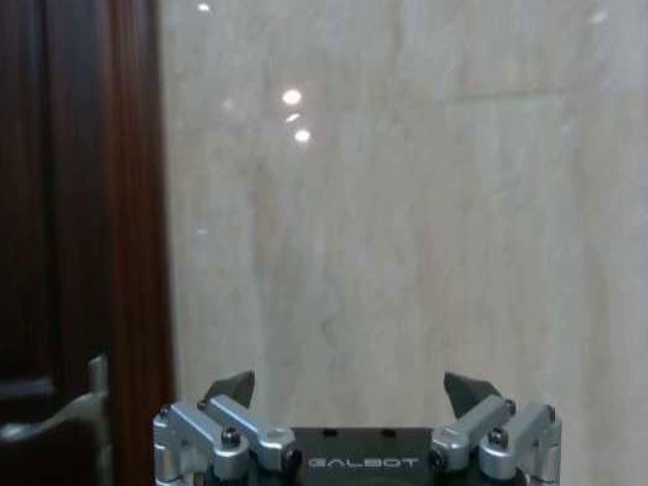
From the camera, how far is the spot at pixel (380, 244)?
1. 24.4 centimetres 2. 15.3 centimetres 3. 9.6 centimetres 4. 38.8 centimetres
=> 4. 38.8 centimetres
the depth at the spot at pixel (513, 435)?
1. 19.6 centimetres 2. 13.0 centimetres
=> 2. 13.0 centimetres
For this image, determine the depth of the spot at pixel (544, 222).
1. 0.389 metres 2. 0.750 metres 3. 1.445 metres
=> 1. 0.389 metres
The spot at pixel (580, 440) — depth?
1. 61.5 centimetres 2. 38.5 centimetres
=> 2. 38.5 centimetres
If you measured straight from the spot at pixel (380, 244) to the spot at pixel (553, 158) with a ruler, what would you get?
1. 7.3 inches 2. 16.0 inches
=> 1. 7.3 inches
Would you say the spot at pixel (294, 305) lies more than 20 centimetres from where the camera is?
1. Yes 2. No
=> 1. Yes
